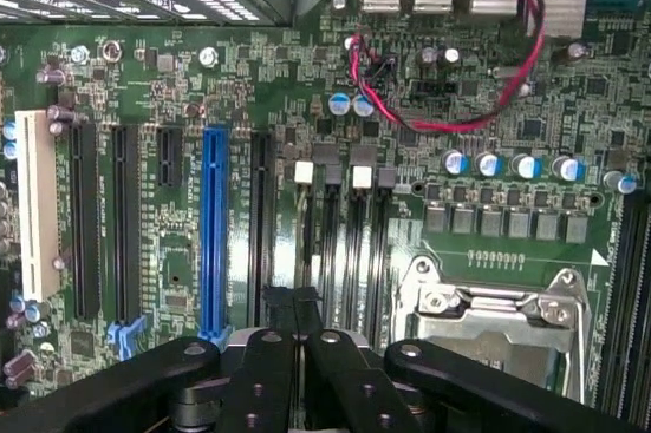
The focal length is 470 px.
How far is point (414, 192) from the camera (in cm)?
19.1
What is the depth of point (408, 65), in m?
0.18
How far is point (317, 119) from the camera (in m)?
0.19
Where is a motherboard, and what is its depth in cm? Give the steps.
Pixel: (223, 170)
Edges: (7, 197), (622, 205)
Span in the image = √((622 − 7)² + (205 − 197)²) = 615 px
Real span ≈ 26.5 cm
Depth = focal length × real span / span in the image = 470 × 26.5 / 615 = 20.3 cm
